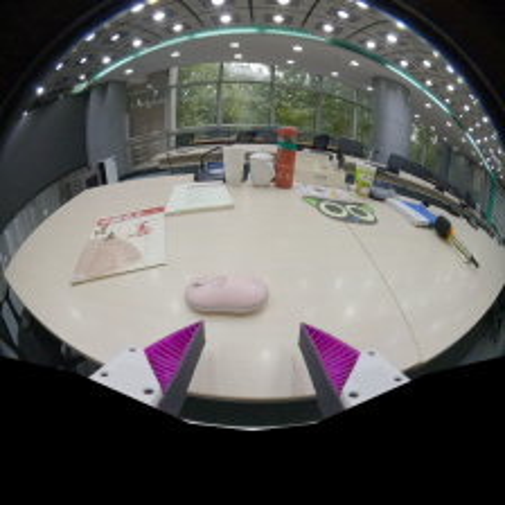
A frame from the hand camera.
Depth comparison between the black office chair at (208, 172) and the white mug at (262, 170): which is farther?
The black office chair.
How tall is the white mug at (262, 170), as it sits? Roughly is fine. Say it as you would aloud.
Eleven centimetres.
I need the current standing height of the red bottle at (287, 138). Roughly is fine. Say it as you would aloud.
Twenty centimetres.
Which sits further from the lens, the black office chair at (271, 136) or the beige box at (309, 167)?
The black office chair.
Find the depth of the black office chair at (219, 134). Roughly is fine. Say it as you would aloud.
Three hundred eighty-seven centimetres.
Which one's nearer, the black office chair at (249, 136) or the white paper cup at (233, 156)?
The white paper cup.
